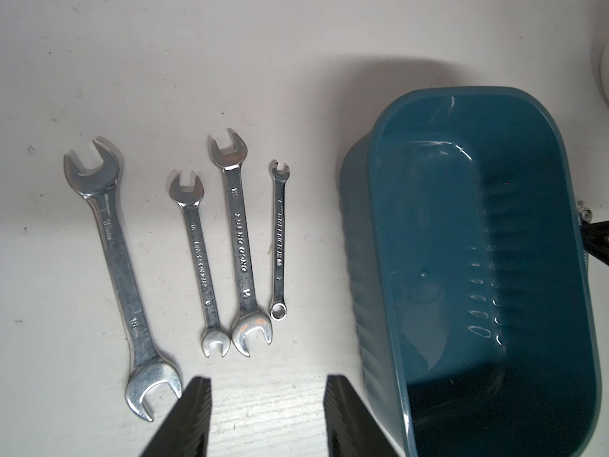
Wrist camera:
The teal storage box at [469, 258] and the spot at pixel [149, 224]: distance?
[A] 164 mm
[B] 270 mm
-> B
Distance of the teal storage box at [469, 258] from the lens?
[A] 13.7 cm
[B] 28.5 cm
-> B
